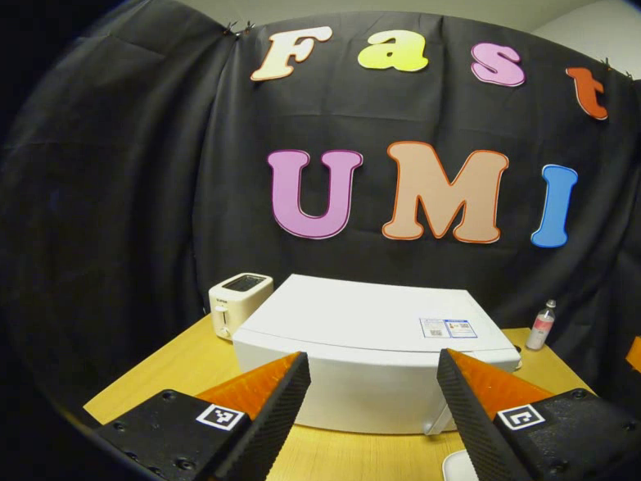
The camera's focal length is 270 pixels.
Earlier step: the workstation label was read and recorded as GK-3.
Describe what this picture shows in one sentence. A two-fingered gripper faces a large white box-shaped object on a wooden table, with a toaster and a bottle nearby and a black curtain behind bearing colourful letters that spell "Fast UMI".
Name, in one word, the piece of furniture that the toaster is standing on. Table
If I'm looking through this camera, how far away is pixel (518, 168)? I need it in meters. 0.562m.
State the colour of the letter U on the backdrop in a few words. Light purple
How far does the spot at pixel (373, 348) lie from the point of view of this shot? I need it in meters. 0.302m.
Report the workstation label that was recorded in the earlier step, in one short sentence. The recorded workstation label was GK-3.
